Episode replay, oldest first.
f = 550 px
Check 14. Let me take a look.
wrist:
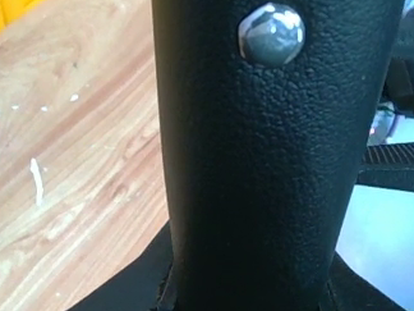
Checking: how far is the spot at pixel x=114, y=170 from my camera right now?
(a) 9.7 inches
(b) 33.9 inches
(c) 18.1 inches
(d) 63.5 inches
(c) 18.1 inches
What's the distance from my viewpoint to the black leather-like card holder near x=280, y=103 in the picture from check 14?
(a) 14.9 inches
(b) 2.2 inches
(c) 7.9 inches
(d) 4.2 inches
(b) 2.2 inches
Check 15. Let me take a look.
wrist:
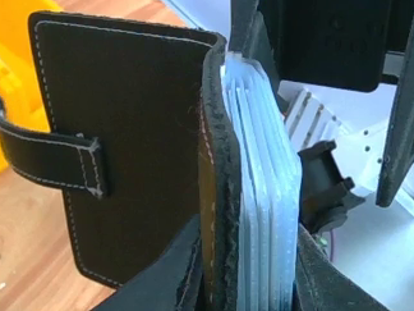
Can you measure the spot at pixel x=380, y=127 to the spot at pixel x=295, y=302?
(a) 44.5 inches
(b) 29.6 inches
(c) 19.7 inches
(c) 19.7 inches
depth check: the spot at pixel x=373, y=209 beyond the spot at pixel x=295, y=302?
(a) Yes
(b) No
(a) Yes
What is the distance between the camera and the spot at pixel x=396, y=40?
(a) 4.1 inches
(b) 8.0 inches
(b) 8.0 inches
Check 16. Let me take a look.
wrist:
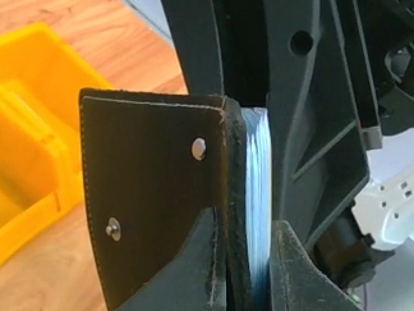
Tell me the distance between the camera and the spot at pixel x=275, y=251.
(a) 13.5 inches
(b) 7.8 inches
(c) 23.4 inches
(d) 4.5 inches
(d) 4.5 inches
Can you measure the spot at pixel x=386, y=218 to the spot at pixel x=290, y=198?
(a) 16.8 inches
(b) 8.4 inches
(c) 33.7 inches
(a) 16.8 inches
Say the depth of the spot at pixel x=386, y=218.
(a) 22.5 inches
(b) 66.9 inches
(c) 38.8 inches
(a) 22.5 inches
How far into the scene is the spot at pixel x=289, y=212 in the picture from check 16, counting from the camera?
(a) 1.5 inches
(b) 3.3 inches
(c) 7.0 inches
(c) 7.0 inches
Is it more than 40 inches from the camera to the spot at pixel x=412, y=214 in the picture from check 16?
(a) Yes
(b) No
(b) No
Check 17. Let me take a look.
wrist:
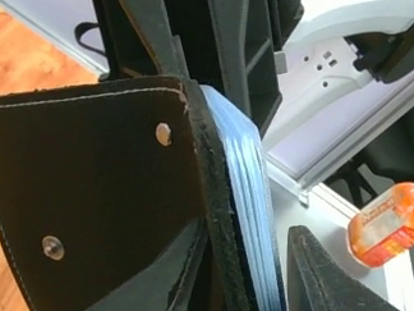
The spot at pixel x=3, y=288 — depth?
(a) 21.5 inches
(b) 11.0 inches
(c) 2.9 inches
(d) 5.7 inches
(a) 21.5 inches
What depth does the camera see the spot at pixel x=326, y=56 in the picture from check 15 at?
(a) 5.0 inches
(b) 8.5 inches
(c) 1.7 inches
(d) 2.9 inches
(b) 8.5 inches
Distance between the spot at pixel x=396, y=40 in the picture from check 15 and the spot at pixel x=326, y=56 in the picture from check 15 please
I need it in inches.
1.1 inches
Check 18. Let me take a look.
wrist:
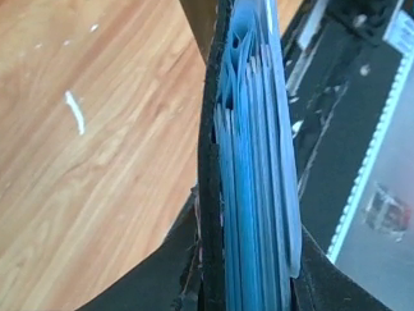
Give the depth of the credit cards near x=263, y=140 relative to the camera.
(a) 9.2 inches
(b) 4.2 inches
(b) 4.2 inches
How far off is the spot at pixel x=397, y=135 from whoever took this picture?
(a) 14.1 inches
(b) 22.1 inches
(b) 22.1 inches
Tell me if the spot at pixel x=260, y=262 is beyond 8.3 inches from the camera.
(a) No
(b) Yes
(a) No
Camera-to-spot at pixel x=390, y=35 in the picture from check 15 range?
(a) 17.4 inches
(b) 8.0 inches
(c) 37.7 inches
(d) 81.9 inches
(b) 8.0 inches
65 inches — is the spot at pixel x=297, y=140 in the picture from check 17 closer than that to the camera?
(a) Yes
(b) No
(a) Yes
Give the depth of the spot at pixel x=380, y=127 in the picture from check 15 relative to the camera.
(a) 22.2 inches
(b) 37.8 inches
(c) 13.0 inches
(a) 22.2 inches
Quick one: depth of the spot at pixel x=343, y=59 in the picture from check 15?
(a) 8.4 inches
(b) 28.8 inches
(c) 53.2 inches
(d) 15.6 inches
(a) 8.4 inches
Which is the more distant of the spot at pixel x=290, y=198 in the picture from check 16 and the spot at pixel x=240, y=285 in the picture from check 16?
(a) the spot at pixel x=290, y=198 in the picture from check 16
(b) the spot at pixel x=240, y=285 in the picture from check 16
(a) the spot at pixel x=290, y=198 in the picture from check 16
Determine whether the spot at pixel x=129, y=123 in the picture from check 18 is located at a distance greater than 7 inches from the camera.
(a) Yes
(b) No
(a) Yes
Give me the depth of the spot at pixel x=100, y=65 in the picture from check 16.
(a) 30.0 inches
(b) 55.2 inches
(a) 30.0 inches
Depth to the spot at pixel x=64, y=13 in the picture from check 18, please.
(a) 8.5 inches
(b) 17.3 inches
(b) 17.3 inches
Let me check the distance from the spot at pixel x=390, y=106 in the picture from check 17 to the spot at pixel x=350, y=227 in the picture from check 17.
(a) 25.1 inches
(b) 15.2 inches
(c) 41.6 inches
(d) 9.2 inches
(d) 9.2 inches
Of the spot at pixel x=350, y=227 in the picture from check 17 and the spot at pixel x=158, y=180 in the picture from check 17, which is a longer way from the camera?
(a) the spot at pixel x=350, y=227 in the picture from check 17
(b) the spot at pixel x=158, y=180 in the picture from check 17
(a) the spot at pixel x=350, y=227 in the picture from check 17
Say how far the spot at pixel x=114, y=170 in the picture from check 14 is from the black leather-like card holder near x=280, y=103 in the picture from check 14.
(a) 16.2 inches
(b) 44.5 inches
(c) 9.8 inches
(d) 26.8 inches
(a) 16.2 inches
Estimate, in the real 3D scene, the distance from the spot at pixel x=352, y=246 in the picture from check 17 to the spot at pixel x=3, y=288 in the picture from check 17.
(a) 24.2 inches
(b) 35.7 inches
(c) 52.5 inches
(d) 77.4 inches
(a) 24.2 inches
